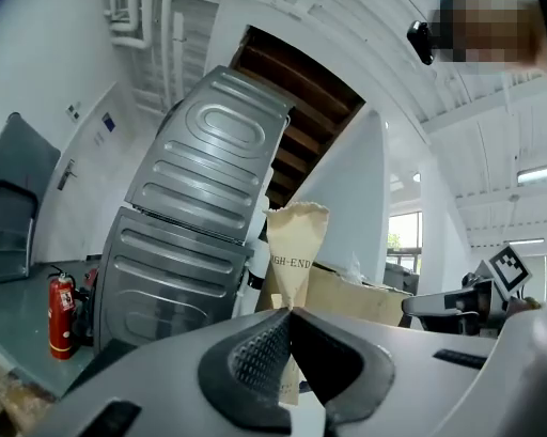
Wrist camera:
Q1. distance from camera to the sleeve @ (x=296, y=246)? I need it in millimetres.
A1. 106 millimetres.

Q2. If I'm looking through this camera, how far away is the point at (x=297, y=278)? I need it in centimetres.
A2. 10.3 centimetres.

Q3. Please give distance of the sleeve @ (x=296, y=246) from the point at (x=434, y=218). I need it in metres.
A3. 1.961 metres.

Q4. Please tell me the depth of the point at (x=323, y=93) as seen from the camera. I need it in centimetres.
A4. 129.9 centimetres.

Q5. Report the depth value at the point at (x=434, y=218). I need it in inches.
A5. 47.6 inches.

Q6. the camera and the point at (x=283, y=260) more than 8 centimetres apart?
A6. Yes.

